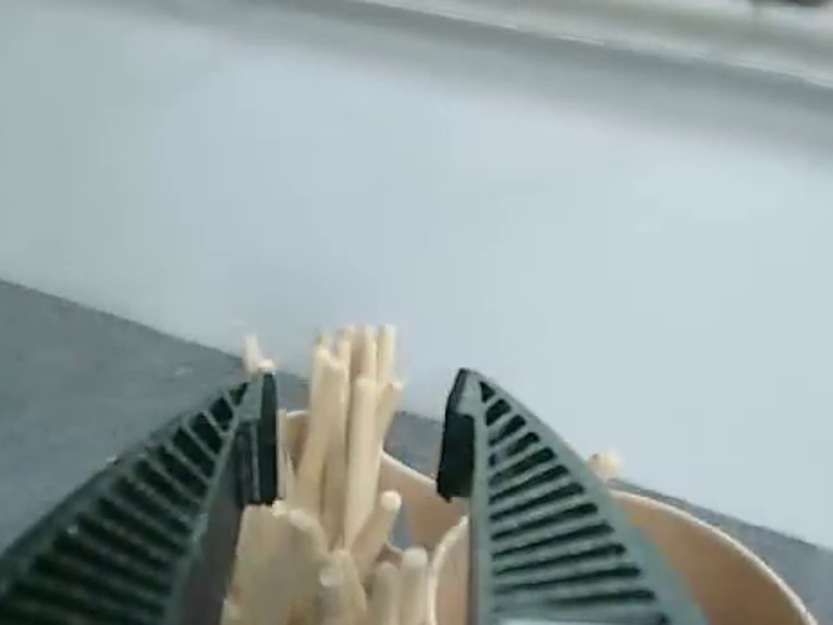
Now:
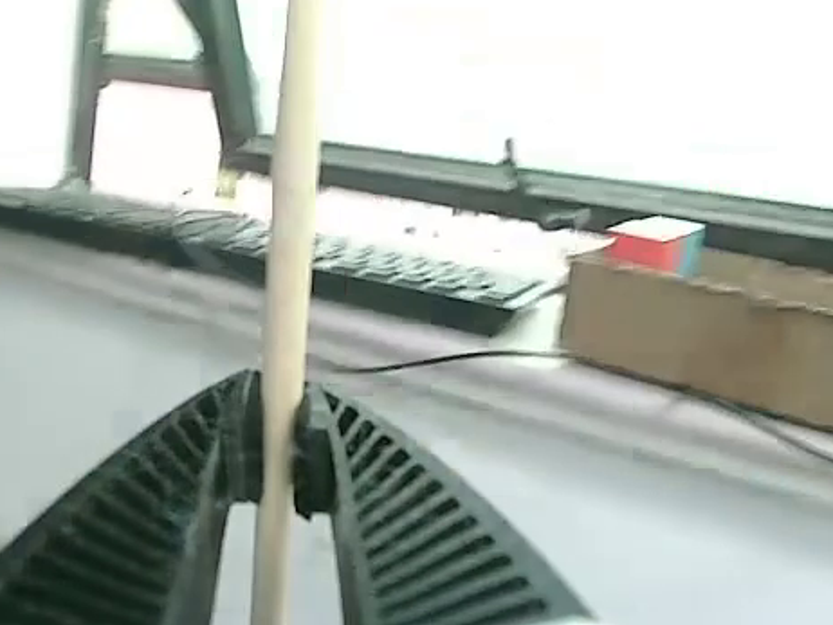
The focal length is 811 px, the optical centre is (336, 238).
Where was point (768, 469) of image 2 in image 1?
[630, 29]
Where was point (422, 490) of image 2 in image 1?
on the gripper
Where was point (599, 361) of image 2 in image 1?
out of view
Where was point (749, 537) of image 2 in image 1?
[605, 114]
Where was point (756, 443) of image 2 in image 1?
[619, 0]
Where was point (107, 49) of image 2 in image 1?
out of view
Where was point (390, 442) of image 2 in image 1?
on the gripper
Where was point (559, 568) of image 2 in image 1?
[421, 170]
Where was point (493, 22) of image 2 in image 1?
out of view
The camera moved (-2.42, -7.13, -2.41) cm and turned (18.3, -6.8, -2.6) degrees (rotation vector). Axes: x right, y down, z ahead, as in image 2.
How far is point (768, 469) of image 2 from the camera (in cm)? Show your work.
Same point in image 1: (630, 29)
Lens distortion: small
With the camera's turn undone = (630, 29) rotated by (-18.3, 6.8, 2.6) degrees = (738, 305)
Disparity in y = 305 - 469 = -164 px
Pixels from centre = 305 - 238 = 67 px
Depth = (focal length · move down - pixels from centre · move ahead) / disparity = (811 · (-7.13) - 67 · (-2.41)) / (-164) = (-5782.43 - (-161.47)) / (-164) = -5620.96 / (-164) = 34.3 cm
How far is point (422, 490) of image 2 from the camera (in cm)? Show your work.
Same point in image 1: it moves with the camera, so can't triangulate
Estimated depth ≈ 10.0 cm
